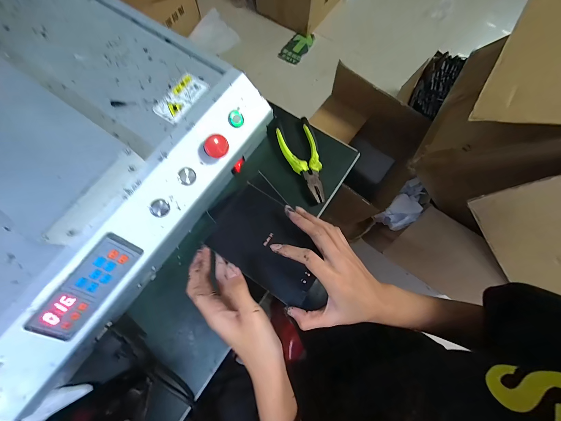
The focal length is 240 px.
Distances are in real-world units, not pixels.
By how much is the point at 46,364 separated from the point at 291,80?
162.5 cm

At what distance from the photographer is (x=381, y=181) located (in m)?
0.86

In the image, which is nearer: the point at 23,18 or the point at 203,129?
the point at 203,129

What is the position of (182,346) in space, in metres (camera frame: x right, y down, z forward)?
(-0.140, 0.193, 0.337)

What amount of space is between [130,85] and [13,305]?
272 mm

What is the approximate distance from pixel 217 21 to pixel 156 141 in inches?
61.10

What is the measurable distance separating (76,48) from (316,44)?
1458 millimetres

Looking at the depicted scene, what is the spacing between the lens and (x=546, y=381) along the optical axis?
16.7cm

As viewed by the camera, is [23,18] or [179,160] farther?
[23,18]

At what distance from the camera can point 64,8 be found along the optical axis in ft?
1.13

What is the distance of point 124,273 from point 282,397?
0.723ft

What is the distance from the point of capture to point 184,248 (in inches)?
14.39

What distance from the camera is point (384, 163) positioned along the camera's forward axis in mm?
840

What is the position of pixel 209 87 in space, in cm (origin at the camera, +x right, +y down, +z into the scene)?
(-9.2, -15.8, 30.3)

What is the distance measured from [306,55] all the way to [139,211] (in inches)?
60.54

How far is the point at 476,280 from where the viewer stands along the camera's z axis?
581 millimetres

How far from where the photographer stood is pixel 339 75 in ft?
2.39

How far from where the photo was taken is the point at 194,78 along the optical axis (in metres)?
0.31

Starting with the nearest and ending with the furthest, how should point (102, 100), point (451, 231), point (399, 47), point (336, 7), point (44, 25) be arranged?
point (102, 100) < point (44, 25) < point (451, 231) < point (399, 47) < point (336, 7)

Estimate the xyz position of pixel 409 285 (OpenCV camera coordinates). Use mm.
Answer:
(451, 262, 829)

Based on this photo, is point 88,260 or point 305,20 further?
point 305,20

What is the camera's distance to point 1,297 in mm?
235

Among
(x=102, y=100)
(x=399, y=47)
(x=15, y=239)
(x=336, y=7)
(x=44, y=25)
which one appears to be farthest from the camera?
(x=336, y=7)
